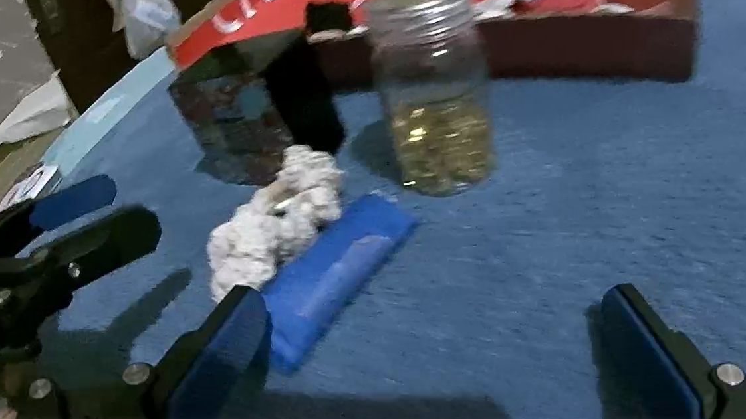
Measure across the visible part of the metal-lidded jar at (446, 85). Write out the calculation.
Real size ≈ 4.0 cm
Edges: (381, 99), (486, 78)
Apparent size = √((486 − 381)² + (99 − 78)²) = 107 px
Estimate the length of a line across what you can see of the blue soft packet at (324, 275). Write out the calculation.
Real size ≈ 2.3 cm
Edges: (300, 255), (351, 298)
Apparent size = √((351 − 300)² + (298 − 255)²) = 67 px
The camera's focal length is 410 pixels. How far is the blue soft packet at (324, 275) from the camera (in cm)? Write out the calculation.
Depth = focal length × real size ÷ apparent size = 410 × 2.3 ÷ 67 = 14.1 cm
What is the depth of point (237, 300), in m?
0.095
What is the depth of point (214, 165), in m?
0.199
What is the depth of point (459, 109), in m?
0.148
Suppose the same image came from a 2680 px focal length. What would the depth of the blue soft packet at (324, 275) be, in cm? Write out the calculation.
Depth = focal length × real size ÷ apparent size = 2680 × 2.3 ÷ 67 = 92.0 cm
